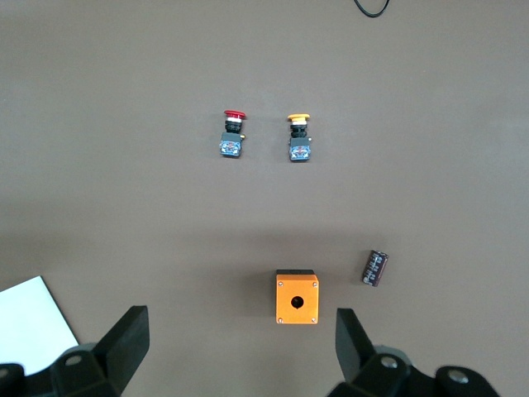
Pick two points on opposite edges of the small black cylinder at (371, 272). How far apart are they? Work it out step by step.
Real size ~ 6.5 cm
Opposite edges: (367, 284), (380, 251)
Size in the image = sqrt((380 - 367)**2 + (284 - 251)**2) = 35 px
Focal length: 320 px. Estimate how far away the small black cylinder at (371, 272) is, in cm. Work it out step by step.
Depth = focal length * real size / size in the image = 320 * 6.5 / 35 = 59.4 cm
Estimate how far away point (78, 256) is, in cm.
60.9
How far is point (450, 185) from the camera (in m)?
0.589
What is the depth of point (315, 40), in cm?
56.9
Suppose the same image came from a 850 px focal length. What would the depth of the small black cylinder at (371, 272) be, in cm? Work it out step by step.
Depth = focal length * real size / size in the image = 850 * 6.5 / 35 = 157.9 cm
